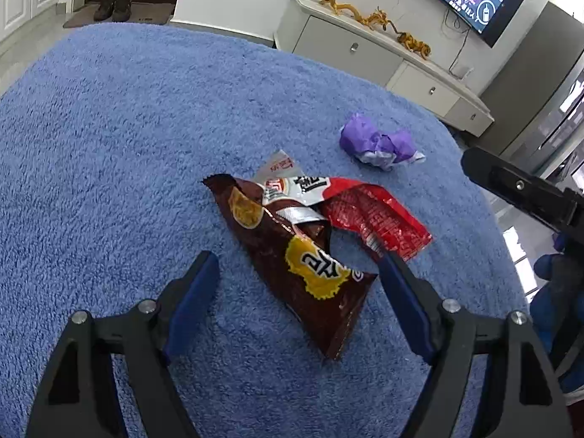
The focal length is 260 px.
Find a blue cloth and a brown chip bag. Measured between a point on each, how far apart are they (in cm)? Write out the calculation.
Blue cloth: pixel (89, 205), depth ≈ 10.5 cm
Brown chip bag: pixel (325, 294), depth ≈ 10.5 cm
Gap across the image ≈ 13.0 cm
Depth gap = 10.5 − 10.5 = 0.0 cm
Total distance = √(gap across the image² + depth gap²) = √(13.0² + 0.0²) = 13.0 cm
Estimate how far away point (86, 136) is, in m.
0.125
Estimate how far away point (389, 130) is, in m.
0.284
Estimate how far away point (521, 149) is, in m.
1.586
